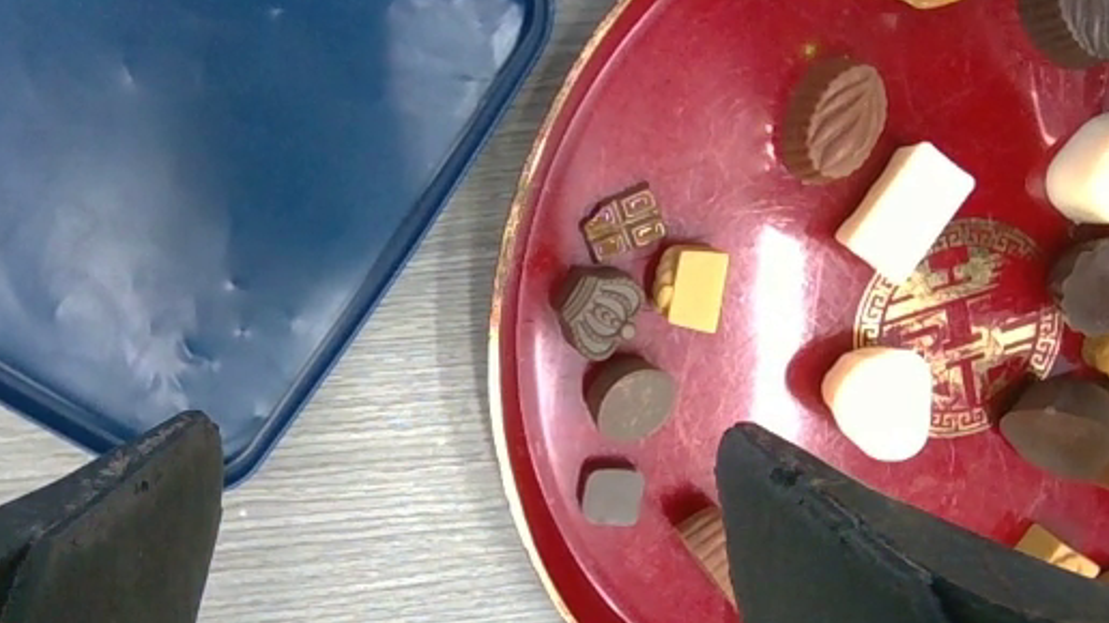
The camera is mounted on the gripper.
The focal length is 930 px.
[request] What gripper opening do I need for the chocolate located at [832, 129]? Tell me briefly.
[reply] Around 26mm across.
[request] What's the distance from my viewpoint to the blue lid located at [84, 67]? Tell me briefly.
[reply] About 252mm from the camera.
